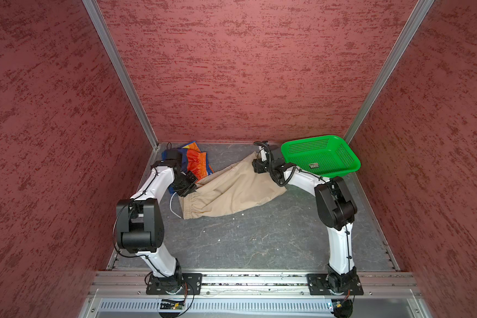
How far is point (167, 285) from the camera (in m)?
0.687
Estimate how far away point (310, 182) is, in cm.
62.1
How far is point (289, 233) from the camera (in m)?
0.890
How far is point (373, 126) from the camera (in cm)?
102.1
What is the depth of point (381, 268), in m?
0.800
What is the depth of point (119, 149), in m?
0.915
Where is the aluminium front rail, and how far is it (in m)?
(405, 283), 0.776 m
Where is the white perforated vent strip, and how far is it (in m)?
(216, 306), 0.713 m
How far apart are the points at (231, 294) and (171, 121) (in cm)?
91.2
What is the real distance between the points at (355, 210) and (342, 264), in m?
0.191
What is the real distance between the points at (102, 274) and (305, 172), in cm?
88.5
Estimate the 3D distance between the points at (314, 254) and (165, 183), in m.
0.672
